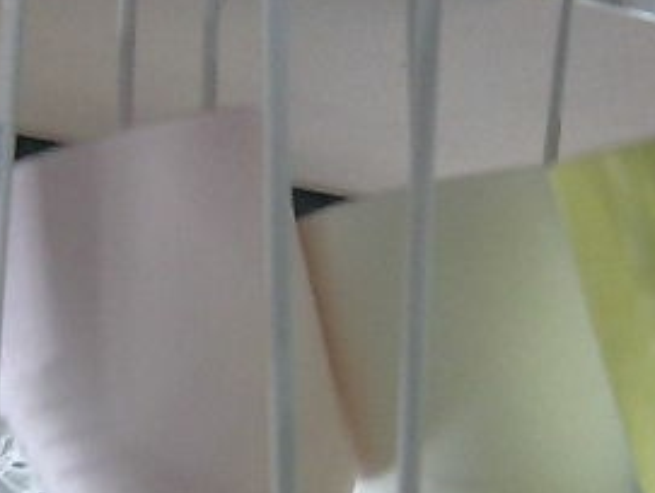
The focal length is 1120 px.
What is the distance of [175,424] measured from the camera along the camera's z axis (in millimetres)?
193

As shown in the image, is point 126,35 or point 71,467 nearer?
point 71,467

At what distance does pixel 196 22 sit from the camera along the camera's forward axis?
37.9 cm

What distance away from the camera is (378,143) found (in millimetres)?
528

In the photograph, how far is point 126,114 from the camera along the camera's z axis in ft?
0.73

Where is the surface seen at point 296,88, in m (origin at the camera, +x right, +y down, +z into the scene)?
(-0.012, -0.061, 0.449)

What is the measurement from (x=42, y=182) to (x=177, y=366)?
3.8 centimetres

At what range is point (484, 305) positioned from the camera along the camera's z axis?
0.694 ft

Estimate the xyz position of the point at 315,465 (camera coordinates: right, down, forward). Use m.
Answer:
(-0.002, 0.041, 0.208)

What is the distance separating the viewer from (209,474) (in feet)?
0.64

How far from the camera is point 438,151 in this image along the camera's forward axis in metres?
0.54

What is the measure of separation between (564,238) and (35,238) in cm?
9.8

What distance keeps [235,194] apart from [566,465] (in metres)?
0.08

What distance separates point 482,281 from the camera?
212 mm

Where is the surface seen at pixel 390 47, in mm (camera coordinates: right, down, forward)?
(21, -67, 389)

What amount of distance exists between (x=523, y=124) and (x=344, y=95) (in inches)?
3.07

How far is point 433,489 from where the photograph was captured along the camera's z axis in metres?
0.21

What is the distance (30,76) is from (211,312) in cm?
29.4

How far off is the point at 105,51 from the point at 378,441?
0.25m

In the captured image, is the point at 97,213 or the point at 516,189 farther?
the point at 516,189

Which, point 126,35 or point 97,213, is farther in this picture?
point 126,35
